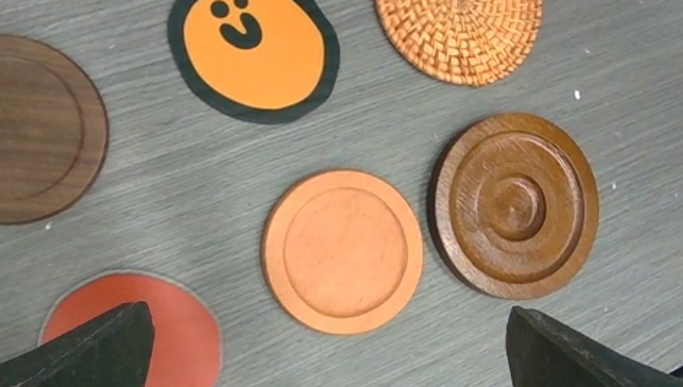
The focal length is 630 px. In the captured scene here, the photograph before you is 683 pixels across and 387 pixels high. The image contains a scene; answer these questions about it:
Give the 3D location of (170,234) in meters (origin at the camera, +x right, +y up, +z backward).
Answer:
(-0.088, -0.021, -0.317)

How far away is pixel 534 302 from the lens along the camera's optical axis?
374 mm

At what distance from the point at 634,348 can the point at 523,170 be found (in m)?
0.14

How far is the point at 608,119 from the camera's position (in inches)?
15.79

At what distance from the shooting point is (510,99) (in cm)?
38.2

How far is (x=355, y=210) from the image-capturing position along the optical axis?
1.120 ft

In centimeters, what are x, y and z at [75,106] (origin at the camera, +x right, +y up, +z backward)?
(-12.9, 4.2, -30.5)

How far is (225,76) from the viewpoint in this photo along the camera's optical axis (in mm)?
331

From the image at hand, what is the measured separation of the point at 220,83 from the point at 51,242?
4.57 inches

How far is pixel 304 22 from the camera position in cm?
34.6

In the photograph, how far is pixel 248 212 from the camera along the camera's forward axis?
330mm

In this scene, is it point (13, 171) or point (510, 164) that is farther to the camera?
point (510, 164)

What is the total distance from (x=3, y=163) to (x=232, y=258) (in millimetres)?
117

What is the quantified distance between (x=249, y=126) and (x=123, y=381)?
22.2cm

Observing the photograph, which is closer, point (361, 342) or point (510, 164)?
point (361, 342)

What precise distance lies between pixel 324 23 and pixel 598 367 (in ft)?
0.93

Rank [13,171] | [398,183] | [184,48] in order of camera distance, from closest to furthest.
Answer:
[13,171], [184,48], [398,183]

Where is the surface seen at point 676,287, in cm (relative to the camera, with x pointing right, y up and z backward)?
(22.0, -6.2, -40.6)

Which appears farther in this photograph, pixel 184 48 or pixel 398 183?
pixel 398 183

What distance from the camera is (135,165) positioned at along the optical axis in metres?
0.32

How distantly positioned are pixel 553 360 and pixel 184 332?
0.770ft

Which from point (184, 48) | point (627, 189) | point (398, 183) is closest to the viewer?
point (184, 48)

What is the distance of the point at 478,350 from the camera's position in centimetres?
36.1
